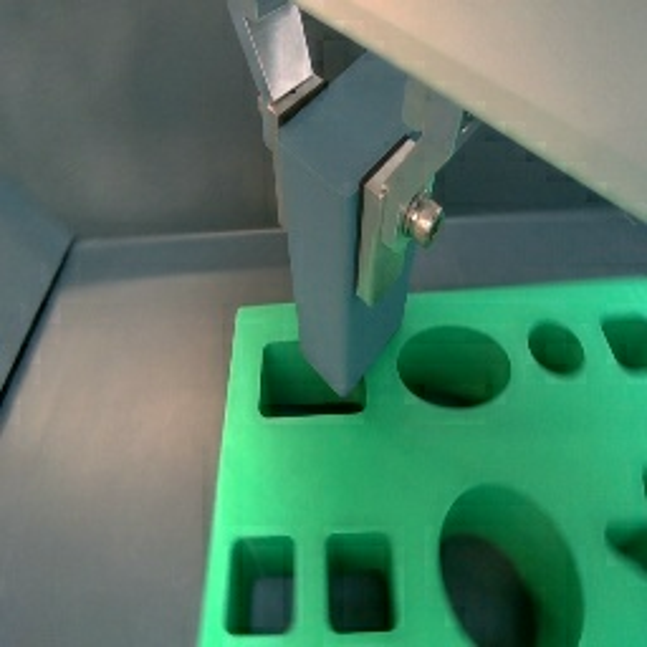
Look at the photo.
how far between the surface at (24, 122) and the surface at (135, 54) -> 101 mm
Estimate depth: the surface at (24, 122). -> 291 mm
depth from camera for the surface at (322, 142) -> 121 mm
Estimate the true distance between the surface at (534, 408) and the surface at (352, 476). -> 89 mm
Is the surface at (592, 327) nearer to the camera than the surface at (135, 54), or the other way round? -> the surface at (592, 327)
